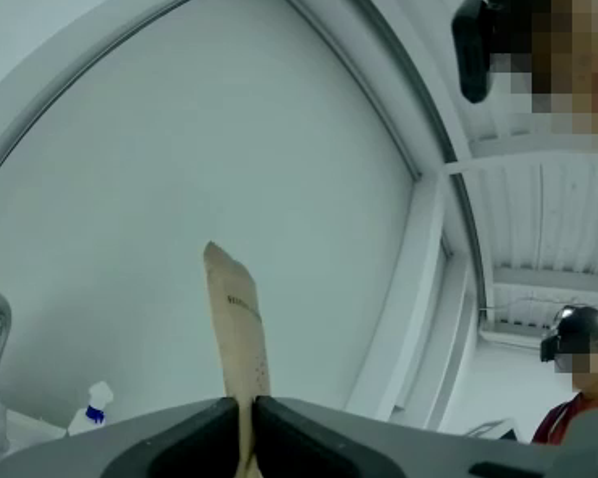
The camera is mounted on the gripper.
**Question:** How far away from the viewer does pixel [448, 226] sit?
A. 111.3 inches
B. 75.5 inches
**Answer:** B

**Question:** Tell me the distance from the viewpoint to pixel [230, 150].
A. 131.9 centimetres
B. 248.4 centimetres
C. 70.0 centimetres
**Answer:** C

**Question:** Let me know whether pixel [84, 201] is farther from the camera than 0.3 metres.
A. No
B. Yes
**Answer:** B

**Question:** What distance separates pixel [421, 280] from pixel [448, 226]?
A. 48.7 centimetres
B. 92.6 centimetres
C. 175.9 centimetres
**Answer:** B

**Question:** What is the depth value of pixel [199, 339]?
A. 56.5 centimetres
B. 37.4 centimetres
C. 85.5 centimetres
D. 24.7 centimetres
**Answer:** A

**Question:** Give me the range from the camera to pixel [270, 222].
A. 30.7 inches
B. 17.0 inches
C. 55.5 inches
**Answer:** A

